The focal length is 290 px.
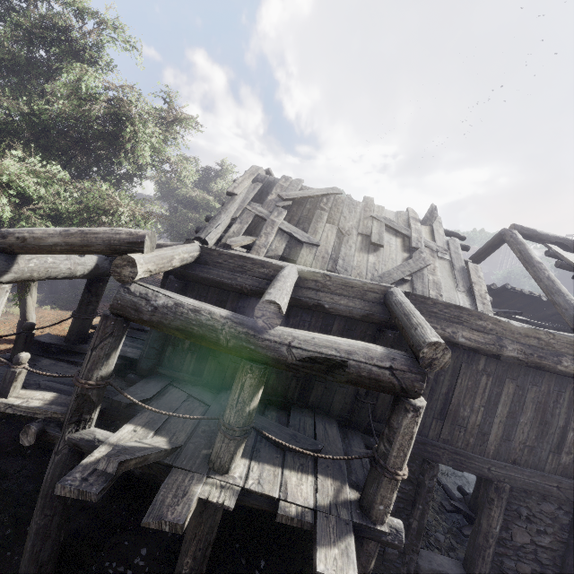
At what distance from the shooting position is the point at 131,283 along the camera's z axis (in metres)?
4.30

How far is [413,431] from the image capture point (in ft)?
12.8

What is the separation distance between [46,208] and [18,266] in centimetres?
471

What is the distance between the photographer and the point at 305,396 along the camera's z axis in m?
6.25

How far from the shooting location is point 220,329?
4035mm

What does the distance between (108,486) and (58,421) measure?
1.48 meters

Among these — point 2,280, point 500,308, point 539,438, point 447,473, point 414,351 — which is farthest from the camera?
point 500,308

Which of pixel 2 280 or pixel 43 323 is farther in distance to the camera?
pixel 43 323

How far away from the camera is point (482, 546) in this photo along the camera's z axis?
607 centimetres

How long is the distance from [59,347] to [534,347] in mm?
10510

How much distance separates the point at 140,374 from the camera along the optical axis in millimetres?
6375

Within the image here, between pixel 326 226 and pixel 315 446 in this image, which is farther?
pixel 326 226

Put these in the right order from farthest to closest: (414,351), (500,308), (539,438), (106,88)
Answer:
1. (500,308)
2. (106,88)
3. (539,438)
4. (414,351)

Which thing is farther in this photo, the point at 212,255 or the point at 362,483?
the point at 212,255

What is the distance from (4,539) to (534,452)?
34.0ft

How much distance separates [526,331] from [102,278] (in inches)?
376

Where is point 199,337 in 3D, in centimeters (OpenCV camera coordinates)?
(-124, 72, 406)

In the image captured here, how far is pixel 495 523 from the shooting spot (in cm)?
598

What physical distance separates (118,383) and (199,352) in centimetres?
171

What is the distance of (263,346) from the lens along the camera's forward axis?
156 inches

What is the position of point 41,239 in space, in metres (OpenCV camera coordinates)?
(-3.82, -0.73, 4.46)

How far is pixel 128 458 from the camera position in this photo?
347cm

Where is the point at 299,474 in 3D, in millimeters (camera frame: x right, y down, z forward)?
(189, 2928, 4473)
